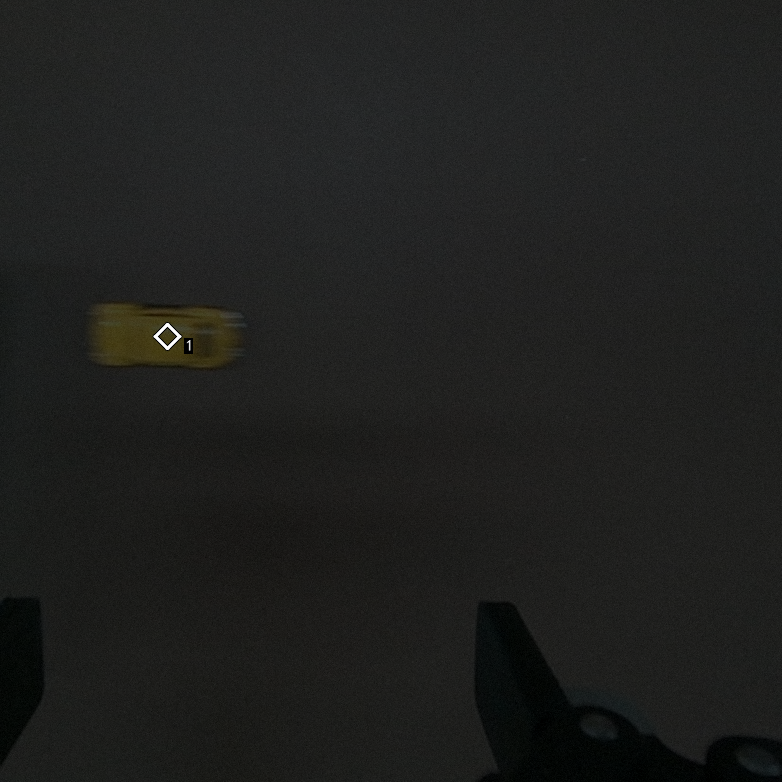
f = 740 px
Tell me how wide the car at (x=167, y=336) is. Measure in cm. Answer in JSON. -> {"value_cm": 4.3}
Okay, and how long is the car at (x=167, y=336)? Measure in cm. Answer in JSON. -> {"value_cm": 11.7}
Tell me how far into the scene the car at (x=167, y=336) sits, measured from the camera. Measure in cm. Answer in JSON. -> {"value_cm": 54.1}
